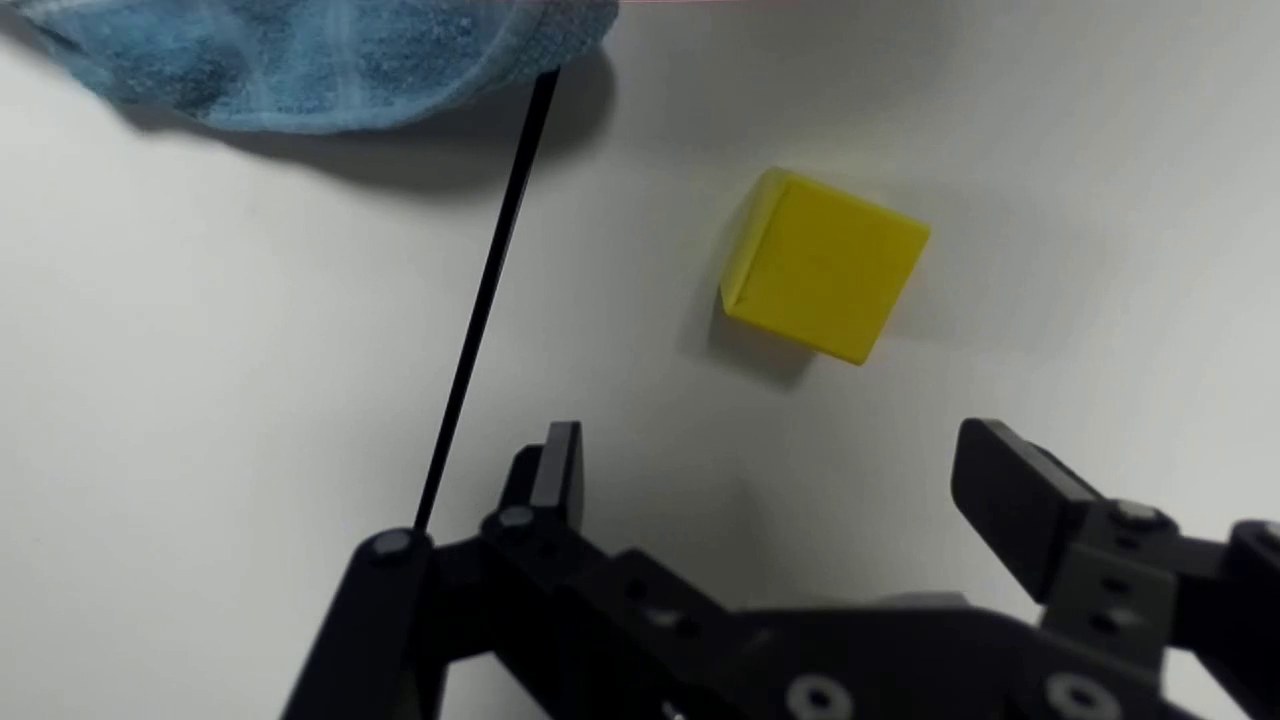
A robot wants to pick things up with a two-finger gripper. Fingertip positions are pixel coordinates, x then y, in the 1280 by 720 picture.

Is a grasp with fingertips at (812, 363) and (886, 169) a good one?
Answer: Yes

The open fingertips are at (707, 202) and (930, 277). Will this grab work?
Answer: Yes

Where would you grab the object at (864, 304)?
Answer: [[715, 318], [916, 202]]

